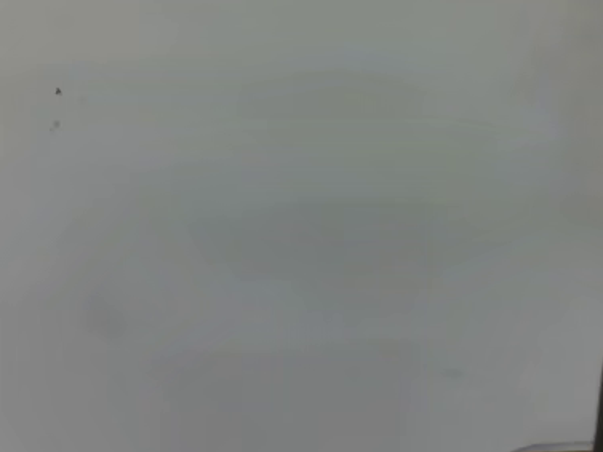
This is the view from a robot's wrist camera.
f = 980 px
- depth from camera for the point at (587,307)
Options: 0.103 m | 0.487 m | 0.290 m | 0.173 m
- 0.487 m
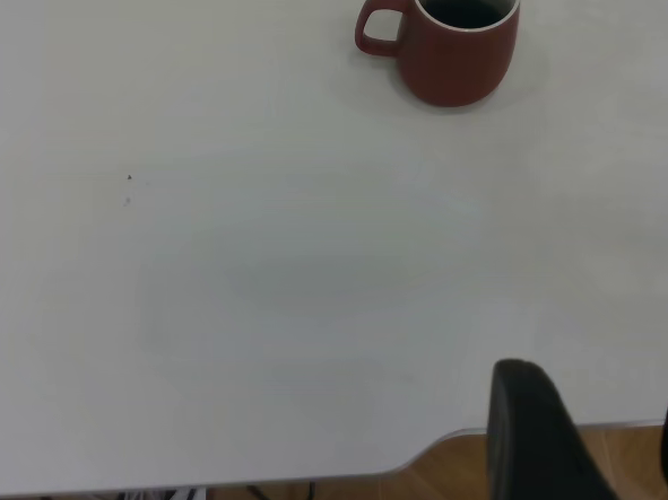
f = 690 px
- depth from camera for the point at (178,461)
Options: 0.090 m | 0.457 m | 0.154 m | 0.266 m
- 0.457 m
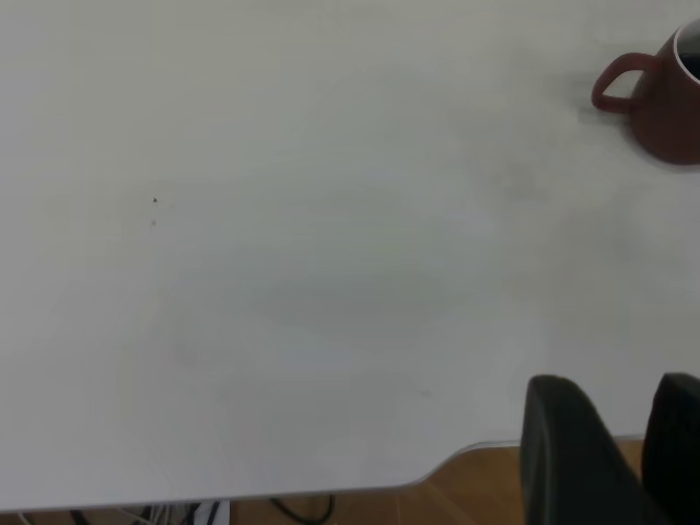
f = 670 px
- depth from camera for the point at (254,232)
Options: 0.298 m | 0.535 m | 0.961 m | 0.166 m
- 0.535 m
